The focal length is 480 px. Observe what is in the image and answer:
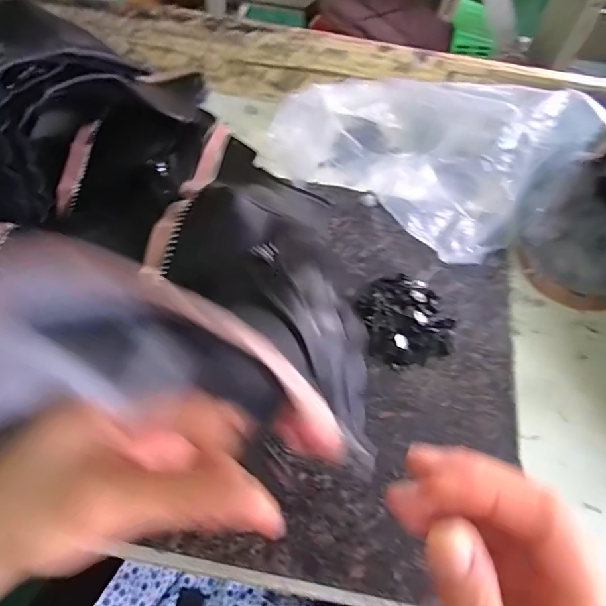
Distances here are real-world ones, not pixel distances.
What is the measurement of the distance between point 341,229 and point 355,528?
261 mm

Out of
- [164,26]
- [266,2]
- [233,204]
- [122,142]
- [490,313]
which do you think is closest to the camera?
[233,204]

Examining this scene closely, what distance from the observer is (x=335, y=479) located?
35.0cm

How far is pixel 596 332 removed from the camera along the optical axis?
0.460 m

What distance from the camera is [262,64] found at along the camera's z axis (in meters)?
0.598

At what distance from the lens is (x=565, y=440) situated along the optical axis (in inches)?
15.74

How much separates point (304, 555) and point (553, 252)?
0.365m

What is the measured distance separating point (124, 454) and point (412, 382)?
267 millimetres

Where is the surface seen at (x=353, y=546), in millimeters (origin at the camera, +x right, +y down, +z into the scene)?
(34, 165, 329)

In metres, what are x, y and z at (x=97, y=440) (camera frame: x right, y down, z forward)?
(-0.077, 0.051, 0.180)

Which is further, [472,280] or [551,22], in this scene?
[551,22]

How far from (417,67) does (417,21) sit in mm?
959

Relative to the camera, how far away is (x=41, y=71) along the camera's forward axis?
1.256 feet

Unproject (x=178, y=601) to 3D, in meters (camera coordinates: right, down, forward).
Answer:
(-0.118, 0.283, 0.461)

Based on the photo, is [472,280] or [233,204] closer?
[233,204]

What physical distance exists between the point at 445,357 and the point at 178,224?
0.244m

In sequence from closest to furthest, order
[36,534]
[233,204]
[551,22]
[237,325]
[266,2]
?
1. [237,325]
2. [36,534]
3. [233,204]
4. [551,22]
5. [266,2]

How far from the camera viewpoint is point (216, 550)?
320 mm

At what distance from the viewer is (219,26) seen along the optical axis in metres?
0.571

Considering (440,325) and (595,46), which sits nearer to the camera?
(440,325)

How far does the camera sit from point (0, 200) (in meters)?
0.362

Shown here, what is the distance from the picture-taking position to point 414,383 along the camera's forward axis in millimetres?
395

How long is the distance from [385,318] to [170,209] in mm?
199
